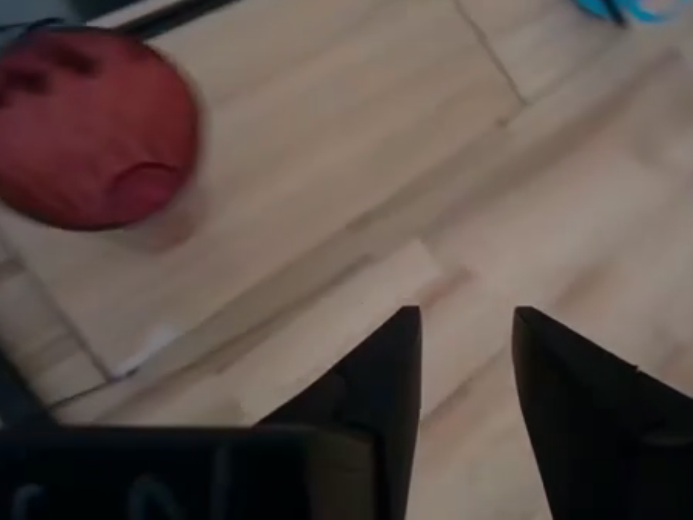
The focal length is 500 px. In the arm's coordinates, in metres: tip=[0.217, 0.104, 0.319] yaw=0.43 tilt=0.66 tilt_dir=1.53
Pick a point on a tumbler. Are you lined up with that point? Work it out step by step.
Tumbler: at (81, 127)
Spot straight below the gripper: (305, 355)
Gap right in the picture ≈ -0.120 m
Gap up in the picture ≈ 0.090 m
Picture right, in the arm's axes = (cos(yaw), sin(yaw)) = (cos(0.43), sin(0.43)) = (0.909, 0.417)
Picture up, in the arm's axes = (-sin(yaw), cos(yaw)) = (-0.417, 0.909)
Move = gap right × picture right + gap up × picture up = -0.120 × (0.909, 0.417) + 0.090 × (-0.417, 0.909) = (-0.147, 0.032) m
Goal = tip + move = (0.217, 0.104) + (-0.147, 0.032) = (0.070, 0.136) m
Distance to move = √((-0.147)² + 0.032²) = 0.150 m
Lined up (within 0.02 m)? 0.150 ≥ 0.02, so no
